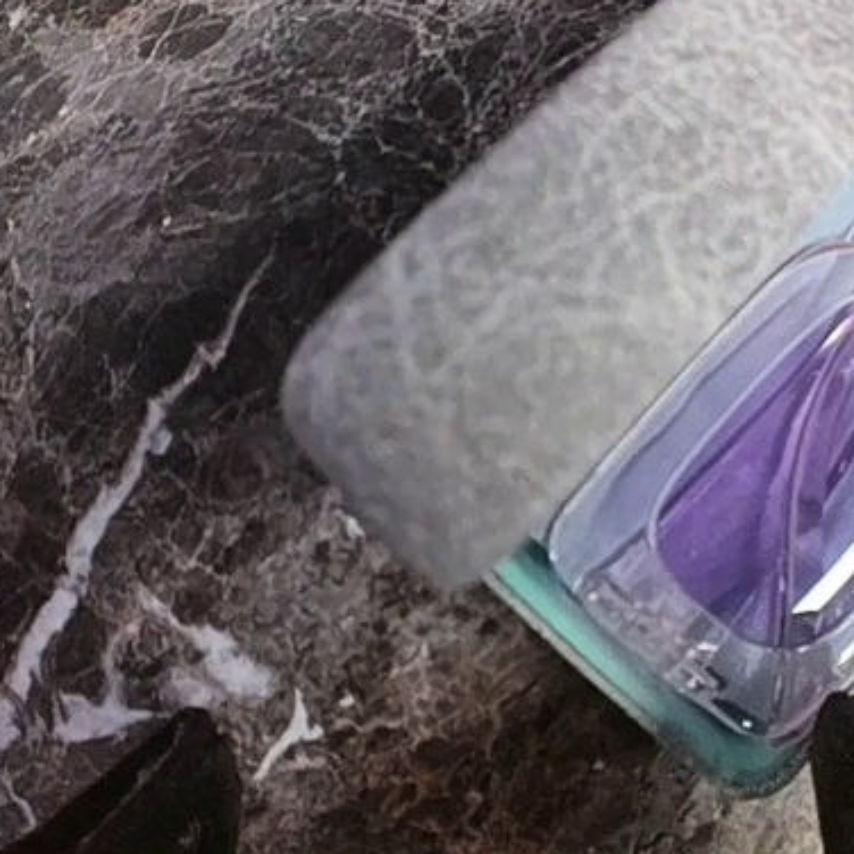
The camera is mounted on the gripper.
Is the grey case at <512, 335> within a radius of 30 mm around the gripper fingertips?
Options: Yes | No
No
